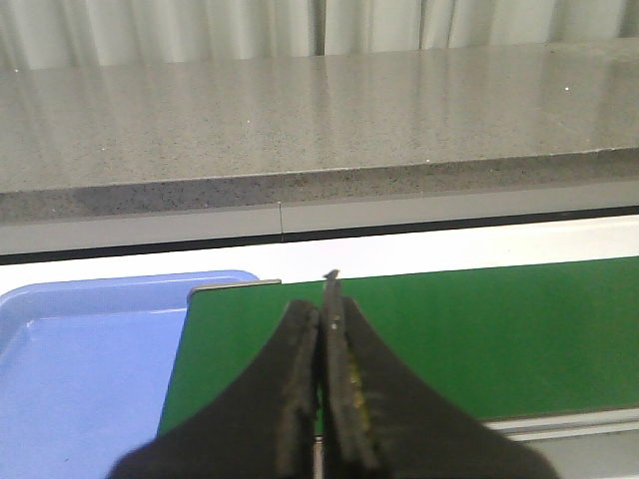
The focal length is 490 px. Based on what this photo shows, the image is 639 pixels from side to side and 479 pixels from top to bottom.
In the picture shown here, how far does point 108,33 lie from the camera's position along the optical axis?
105.0cm

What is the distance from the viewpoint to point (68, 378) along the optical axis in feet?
1.393

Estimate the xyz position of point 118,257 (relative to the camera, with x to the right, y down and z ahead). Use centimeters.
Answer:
(-23.9, 4.5, 58.5)

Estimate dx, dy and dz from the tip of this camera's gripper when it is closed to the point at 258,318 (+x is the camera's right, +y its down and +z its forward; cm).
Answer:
(-4.8, 4.5, 26.9)

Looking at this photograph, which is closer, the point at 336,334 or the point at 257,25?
the point at 336,334

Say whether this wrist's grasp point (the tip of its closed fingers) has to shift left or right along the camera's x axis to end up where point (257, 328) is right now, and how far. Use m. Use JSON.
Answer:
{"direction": "left", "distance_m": 0.048}

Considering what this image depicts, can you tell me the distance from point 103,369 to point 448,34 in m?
1.011

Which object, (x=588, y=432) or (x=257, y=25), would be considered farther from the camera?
(x=257, y=25)

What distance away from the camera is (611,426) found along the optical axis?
1.033ft

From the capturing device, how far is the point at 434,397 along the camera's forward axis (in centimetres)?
7.1

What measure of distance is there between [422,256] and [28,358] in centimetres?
41.1

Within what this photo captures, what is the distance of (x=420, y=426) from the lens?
6.2 centimetres

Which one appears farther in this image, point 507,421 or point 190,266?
point 190,266

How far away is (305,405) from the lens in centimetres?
7.0

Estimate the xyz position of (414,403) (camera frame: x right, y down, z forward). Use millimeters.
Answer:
(13, 25, 68)

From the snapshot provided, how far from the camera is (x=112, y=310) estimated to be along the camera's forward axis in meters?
0.493

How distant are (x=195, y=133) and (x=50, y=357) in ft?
1.145

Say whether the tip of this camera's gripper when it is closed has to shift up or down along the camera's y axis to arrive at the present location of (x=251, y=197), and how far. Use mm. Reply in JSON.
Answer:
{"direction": "up", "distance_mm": 59}

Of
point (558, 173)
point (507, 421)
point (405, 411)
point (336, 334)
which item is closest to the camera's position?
point (405, 411)

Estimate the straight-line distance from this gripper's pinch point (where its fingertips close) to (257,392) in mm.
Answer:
45

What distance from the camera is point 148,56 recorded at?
1.093m

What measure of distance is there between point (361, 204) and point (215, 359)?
0.297m

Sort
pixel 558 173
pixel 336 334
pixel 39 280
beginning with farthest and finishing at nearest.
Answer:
pixel 558 173 → pixel 39 280 → pixel 336 334

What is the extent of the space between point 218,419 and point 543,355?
33.3 centimetres

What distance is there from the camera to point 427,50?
1.132 metres

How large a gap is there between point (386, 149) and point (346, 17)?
590mm

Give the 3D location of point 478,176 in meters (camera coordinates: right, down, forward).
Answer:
(0.187, -0.051, 0.583)
